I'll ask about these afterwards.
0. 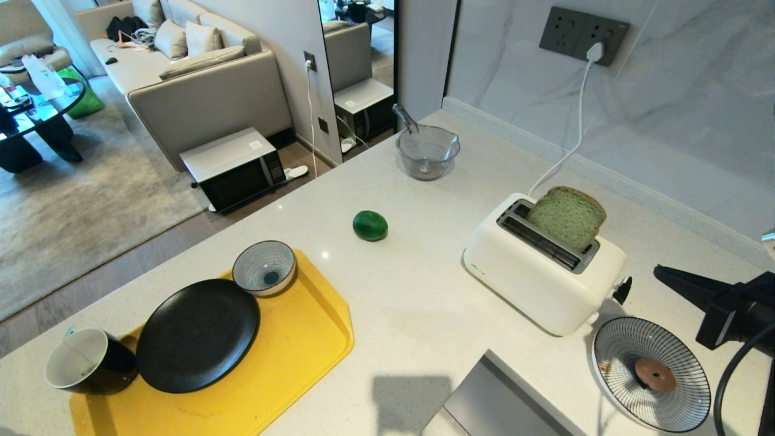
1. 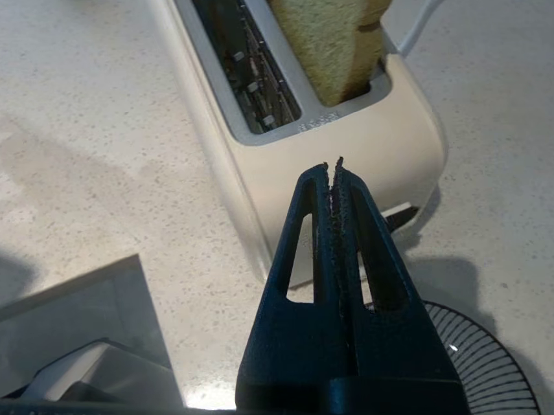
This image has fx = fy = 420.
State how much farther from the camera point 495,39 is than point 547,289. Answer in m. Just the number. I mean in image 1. 0.086
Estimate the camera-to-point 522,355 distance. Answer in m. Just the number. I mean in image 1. 0.325
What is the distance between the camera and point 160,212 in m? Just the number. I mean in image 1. 0.354
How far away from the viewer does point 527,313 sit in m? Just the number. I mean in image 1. 0.336
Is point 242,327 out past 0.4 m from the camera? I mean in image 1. no
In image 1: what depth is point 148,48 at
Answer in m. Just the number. 0.410
